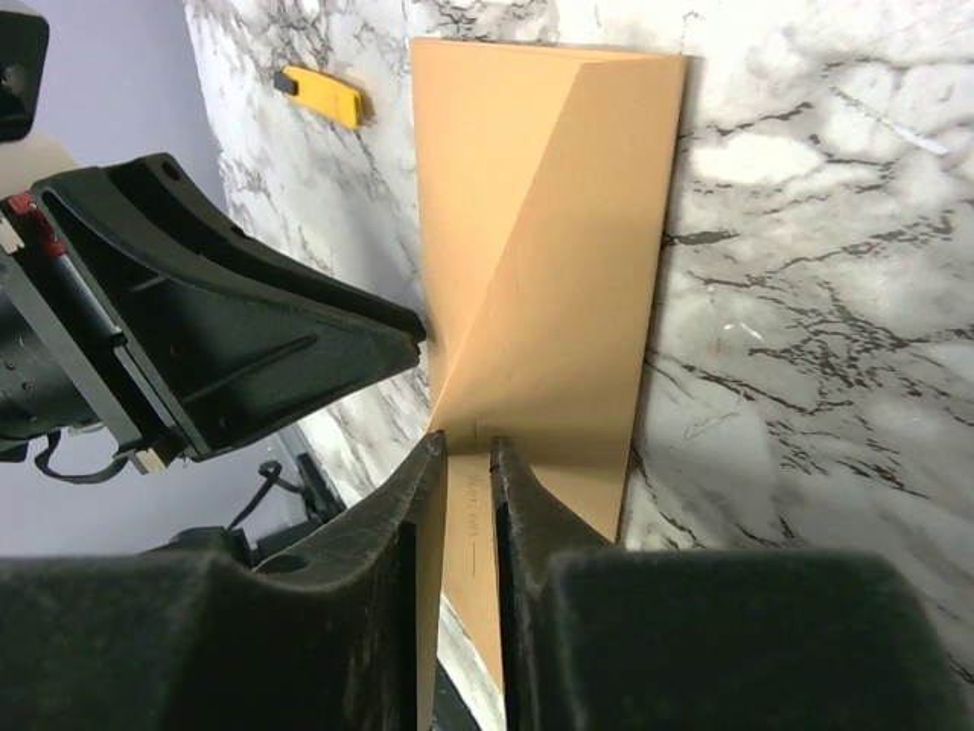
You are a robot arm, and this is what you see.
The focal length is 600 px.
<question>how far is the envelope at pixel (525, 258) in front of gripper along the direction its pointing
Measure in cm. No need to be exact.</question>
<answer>Around 2 cm.</answer>
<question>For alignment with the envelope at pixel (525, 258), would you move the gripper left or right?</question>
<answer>Right.</answer>
